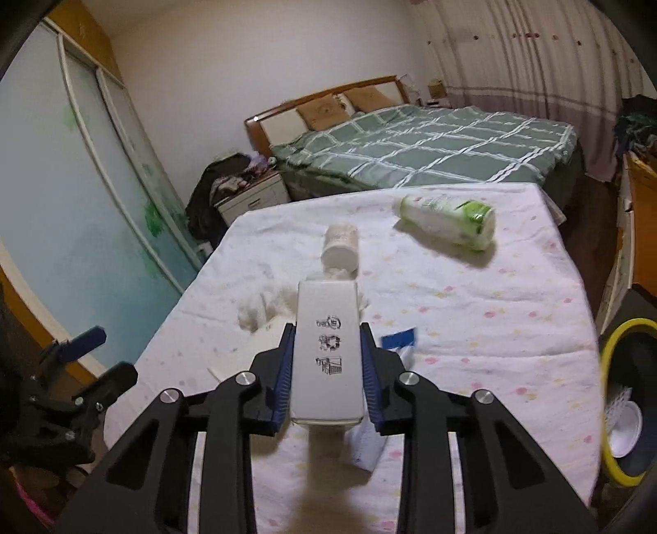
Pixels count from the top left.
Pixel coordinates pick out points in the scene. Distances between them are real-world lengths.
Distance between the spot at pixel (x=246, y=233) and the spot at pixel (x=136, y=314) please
approx. 0.436 meters
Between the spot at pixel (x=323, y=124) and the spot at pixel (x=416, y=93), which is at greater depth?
the spot at pixel (x=416, y=93)
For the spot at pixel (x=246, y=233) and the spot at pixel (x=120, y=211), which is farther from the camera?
the spot at pixel (x=120, y=211)
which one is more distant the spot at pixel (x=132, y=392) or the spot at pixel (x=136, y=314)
the spot at pixel (x=136, y=314)
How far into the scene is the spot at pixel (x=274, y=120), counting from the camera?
approx. 2.067 meters
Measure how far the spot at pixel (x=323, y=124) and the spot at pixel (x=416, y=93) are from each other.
approx. 1.639 meters
